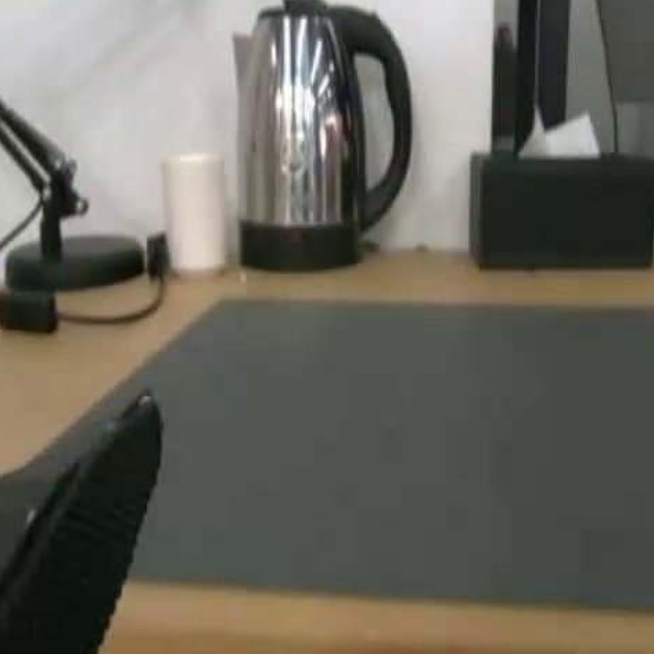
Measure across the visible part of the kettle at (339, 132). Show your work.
Real size ≈ 20.1 cm
Endpoints: (239, 132), (412, 132)
Size in pixels = 412 − 239 = 173 px
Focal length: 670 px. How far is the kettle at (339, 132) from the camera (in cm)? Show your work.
Distance from the camera = focal length × real size / size in pixels = 670 × 20.1 / 173 = 77.8 cm
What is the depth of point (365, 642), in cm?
22.4
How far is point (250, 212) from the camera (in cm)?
76.4
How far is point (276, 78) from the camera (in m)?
0.73
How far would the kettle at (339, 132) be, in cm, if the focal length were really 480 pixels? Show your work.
Distance from the camera = focal length × real size / size in pixels = 480 × 20.1 / 173 = 55.8 cm
